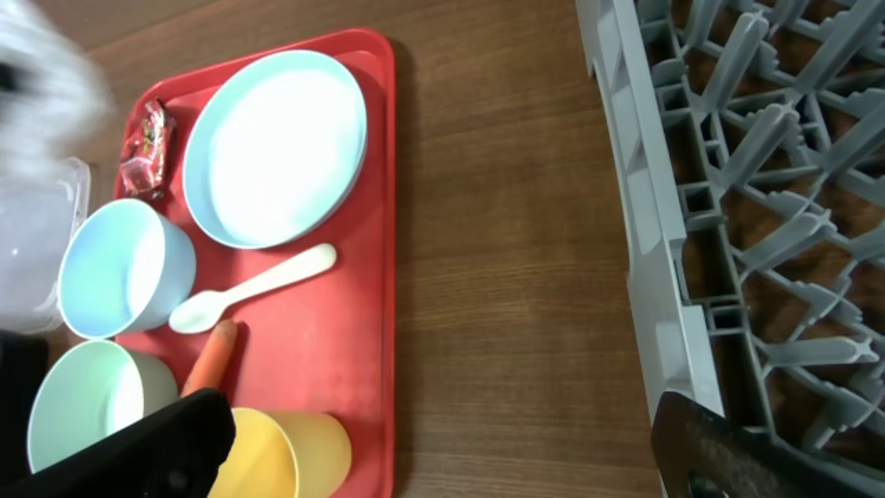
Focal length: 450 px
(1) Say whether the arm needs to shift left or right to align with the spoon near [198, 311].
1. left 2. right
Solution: 1
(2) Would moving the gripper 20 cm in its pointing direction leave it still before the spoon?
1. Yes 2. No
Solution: 1
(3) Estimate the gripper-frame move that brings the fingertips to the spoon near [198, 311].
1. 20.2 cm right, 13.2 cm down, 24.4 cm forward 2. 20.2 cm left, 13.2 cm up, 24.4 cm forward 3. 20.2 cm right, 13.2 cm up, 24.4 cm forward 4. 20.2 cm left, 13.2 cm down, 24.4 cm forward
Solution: 4
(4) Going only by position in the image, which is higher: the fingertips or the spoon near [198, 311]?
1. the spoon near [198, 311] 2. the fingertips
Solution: 1
